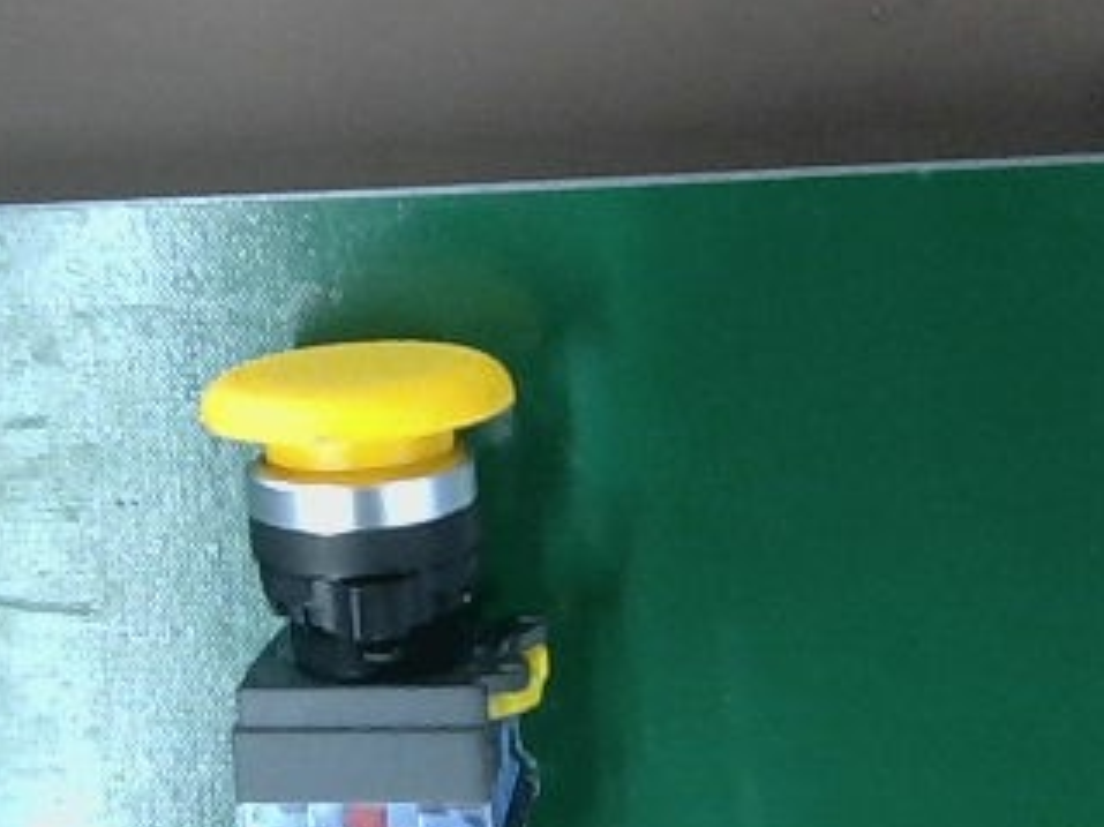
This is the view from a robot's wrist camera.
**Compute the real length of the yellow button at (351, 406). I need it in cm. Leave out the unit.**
3.9

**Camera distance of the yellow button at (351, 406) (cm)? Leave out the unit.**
19.2

